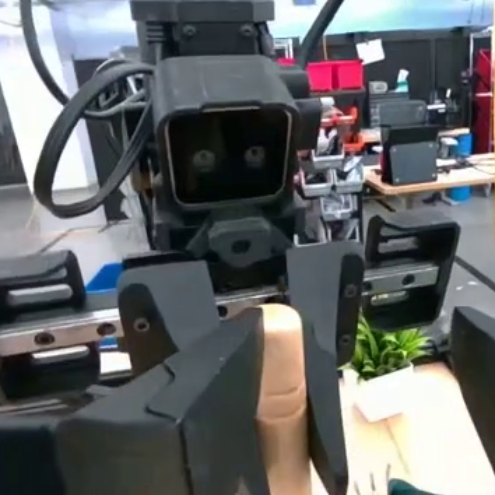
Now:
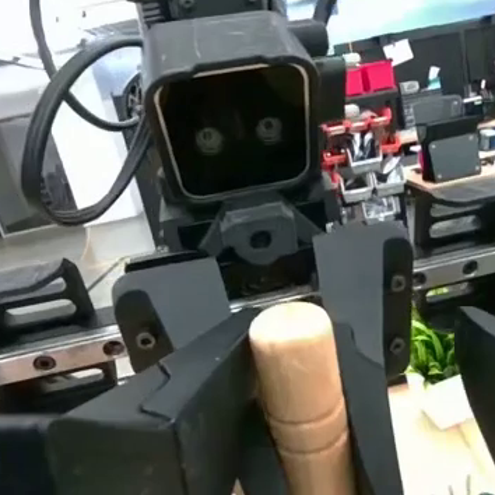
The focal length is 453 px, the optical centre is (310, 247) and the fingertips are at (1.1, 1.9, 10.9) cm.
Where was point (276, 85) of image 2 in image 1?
[264, 122]
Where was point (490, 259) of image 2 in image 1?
[424, 274]
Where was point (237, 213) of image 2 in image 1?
[223, 223]
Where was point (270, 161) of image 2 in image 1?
[252, 179]
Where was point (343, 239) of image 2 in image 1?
[310, 254]
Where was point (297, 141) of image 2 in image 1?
[276, 166]
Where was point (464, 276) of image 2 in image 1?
[403, 286]
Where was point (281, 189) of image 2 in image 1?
[259, 203]
